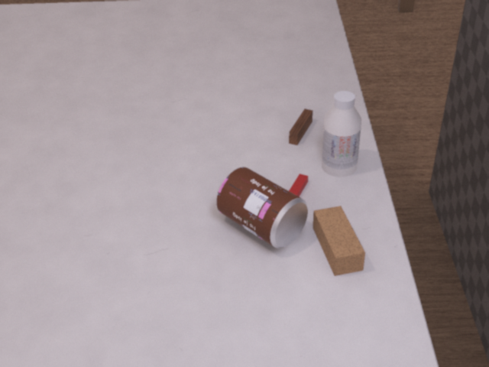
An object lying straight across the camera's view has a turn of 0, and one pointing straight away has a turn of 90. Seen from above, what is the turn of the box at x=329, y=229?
78°

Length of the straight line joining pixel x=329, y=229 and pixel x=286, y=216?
6.3 cm

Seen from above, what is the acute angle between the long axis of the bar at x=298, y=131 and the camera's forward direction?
25°

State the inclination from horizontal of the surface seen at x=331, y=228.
0°

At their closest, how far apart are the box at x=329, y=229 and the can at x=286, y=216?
0.9 cm

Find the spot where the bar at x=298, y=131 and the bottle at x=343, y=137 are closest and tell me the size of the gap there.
5.7 cm

